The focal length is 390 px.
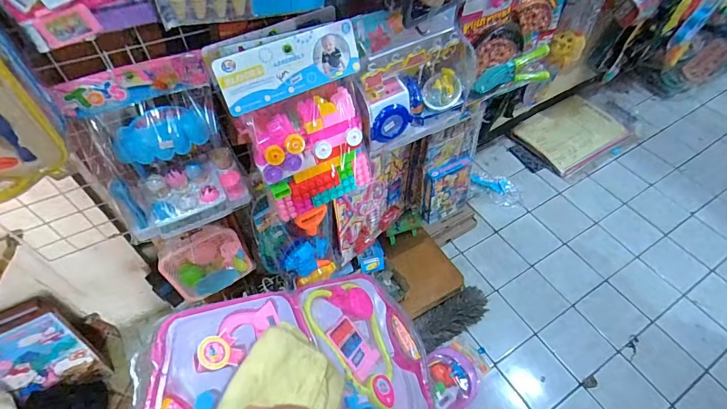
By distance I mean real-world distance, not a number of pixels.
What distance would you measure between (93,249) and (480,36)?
1.19m

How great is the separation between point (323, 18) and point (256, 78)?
165 mm

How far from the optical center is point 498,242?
1.64 metres

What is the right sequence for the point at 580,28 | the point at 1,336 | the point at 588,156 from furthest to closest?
the point at 588,156 > the point at 580,28 > the point at 1,336

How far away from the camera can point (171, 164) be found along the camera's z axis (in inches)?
28.20

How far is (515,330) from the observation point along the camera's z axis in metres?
1.41

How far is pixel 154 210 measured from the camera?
70.6 centimetres

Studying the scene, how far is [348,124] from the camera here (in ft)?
2.10

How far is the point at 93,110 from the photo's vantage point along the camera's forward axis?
590mm

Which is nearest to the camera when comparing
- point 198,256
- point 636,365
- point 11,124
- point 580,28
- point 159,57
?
point 11,124

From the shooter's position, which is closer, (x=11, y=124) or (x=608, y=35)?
(x=11, y=124)

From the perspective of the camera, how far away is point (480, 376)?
126.4 centimetres

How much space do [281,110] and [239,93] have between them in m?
0.08

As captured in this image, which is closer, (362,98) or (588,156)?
(362,98)

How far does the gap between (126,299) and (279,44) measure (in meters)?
1.19

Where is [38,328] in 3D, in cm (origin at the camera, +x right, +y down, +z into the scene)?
(-90.0, 34.3, 107.7)

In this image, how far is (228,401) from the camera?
346 millimetres

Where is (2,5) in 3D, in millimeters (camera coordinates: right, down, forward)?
(-408, -226, 439)

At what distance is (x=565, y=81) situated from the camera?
2049 millimetres

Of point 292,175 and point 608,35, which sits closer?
point 292,175

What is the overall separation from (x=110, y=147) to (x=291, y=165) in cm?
29.7

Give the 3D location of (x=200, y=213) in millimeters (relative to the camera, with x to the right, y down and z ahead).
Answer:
(-308, 17, 733)

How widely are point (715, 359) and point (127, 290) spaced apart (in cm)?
198.4
